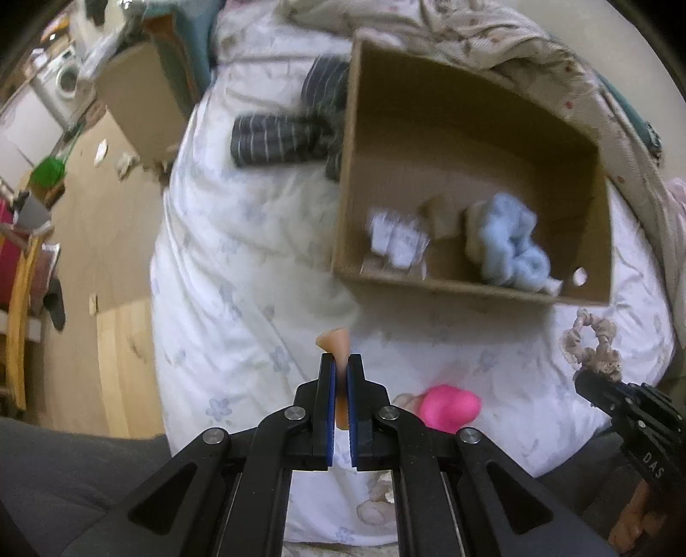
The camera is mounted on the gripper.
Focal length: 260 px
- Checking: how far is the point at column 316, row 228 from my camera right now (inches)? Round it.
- ~10 in
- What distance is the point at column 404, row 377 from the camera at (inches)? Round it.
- ~9 in
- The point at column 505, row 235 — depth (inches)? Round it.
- ~8 in
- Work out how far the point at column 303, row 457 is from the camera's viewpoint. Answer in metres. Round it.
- ~0.07 m
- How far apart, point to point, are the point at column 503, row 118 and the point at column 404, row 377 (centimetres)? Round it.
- ~28 cm
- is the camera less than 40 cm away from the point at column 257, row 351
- yes
